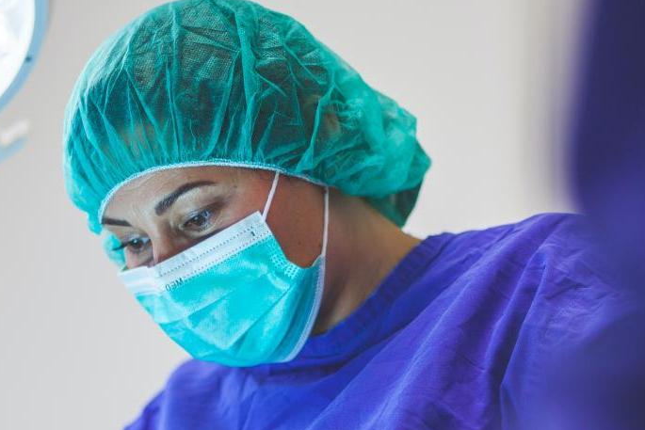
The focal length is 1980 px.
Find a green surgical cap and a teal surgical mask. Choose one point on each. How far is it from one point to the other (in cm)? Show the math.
Green surgical cap: pixel (235, 107), depth ≈ 170.2 cm
Teal surgical mask: pixel (235, 294), depth ≈ 171.3 cm
Gap in the image plane ≈ 16.0 cm
Depth gap = 171.3 - 170.2 = 1.1 cm
Total distance = √(gap in the image plane² + depth gap²) = √(16.0² + 1.1²) = 16.0 cm
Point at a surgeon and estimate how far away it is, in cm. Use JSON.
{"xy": [286, 351], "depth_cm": 173.0}
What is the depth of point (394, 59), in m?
2.217
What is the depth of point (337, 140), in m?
1.728
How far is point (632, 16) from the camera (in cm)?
103.3
